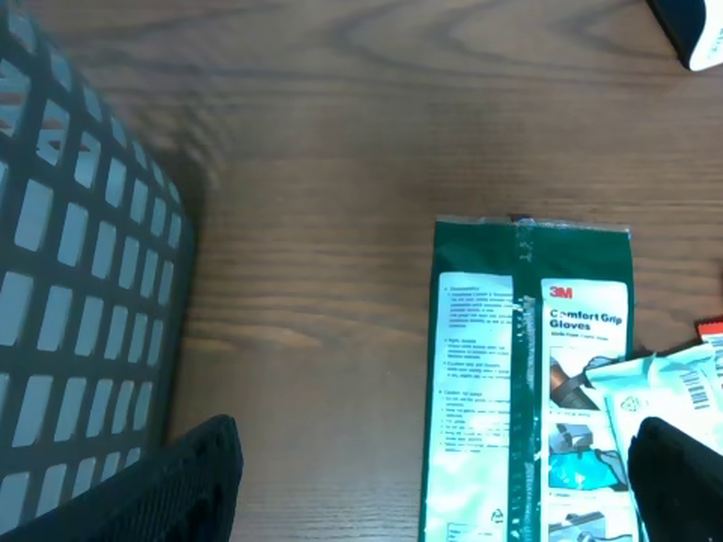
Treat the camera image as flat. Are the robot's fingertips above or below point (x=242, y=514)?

above

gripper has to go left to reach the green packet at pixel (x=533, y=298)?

no

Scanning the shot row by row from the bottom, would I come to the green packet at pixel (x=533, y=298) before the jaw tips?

no

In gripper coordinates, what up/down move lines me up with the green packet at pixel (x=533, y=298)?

0.09m down

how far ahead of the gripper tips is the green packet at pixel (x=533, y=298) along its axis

about 0.22m

